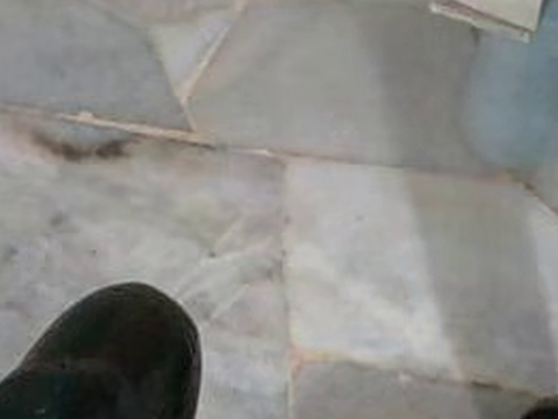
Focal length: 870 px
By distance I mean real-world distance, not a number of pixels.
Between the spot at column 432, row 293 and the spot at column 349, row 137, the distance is 0.138 meters.
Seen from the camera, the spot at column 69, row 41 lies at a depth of 0.764 meters.
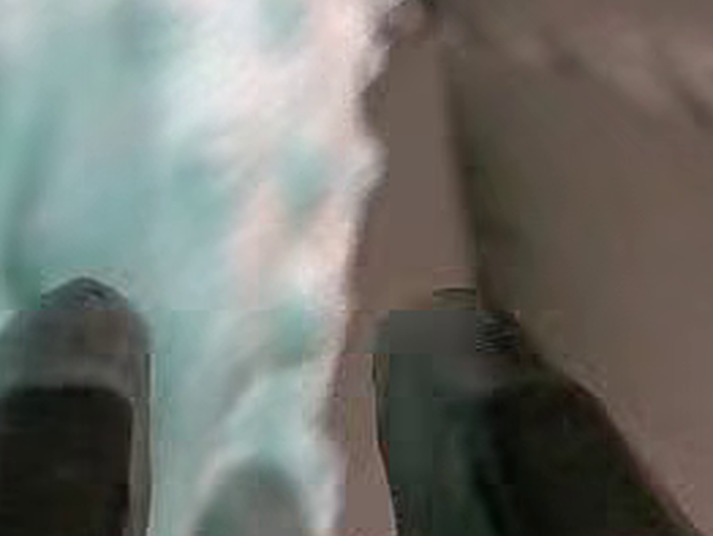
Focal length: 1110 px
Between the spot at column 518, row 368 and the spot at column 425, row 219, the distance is 0.183 meters.
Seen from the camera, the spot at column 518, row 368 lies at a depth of 0.083 meters.
